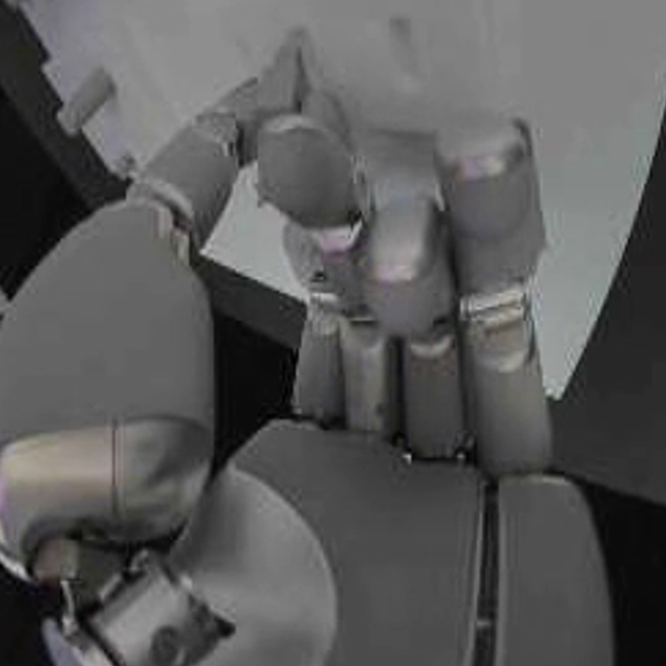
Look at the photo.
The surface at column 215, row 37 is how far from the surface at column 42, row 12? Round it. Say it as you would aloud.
Eighteen centimetres
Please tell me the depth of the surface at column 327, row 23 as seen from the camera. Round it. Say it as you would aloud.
Nine centimetres
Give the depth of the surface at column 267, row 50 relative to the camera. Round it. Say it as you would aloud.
Eleven centimetres
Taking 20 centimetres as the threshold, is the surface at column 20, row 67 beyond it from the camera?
Yes
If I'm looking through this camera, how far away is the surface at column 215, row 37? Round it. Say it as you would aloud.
Twelve centimetres
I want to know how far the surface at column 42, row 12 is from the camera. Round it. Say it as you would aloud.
Sixteen centimetres
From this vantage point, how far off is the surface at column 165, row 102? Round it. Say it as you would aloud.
Eighteen centimetres
